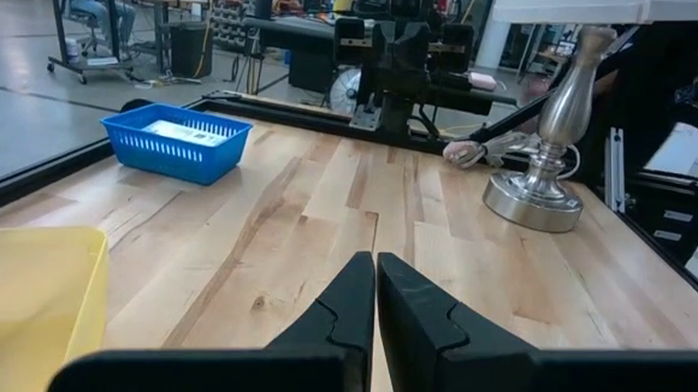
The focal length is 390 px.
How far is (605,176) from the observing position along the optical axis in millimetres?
778

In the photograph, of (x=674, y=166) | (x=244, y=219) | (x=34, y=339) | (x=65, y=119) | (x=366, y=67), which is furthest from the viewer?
(x=65, y=119)

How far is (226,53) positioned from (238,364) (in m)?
4.300

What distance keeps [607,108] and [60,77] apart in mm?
3434

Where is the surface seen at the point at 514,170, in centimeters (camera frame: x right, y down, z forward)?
(32.6, -5.1, 77.5)

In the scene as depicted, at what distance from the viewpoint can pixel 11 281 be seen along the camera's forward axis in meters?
0.254

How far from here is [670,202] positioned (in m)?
0.888

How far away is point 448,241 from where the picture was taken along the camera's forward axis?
500mm

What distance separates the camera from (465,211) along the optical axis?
0.576 m

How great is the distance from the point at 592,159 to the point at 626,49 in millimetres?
214

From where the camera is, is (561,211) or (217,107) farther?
(217,107)

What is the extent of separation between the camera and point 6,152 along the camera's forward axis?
1.875 meters

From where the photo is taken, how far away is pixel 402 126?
79.7 centimetres

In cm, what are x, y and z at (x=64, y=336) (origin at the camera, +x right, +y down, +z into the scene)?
(-20.0, 9.8, 26.5)

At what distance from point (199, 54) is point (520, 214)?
354.3 centimetres

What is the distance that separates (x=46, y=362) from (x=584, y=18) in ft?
1.950

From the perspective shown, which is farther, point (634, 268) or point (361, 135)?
point (361, 135)

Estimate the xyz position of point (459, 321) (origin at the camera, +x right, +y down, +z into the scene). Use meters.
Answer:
(0.019, 0.021, 0.066)

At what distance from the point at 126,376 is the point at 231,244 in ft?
1.311

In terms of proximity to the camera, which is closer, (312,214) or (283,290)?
(283,290)

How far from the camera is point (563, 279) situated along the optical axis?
0.469m

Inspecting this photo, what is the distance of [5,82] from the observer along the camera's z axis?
8.509ft

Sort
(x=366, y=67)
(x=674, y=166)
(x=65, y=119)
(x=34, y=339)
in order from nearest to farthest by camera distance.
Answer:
(x=34, y=339) → (x=366, y=67) → (x=674, y=166) → (x=65, y=119)
